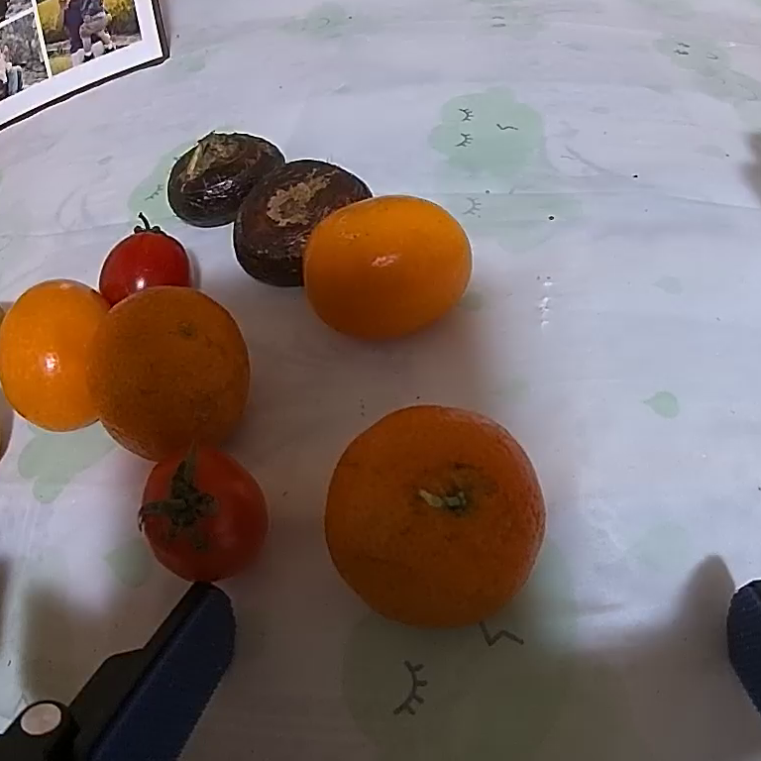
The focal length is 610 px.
[request] If the orange fruit at (433, 496) stays put and the shiny red tomato at (202, 510) is nudged sideways toward it, is the shiny red tomato at (202, 510) nudged left or right?
[reply] right
[request] Which image direction, right or left, takes a centred tool away from the shiny red tomato at (202, 510)?
[reply] right
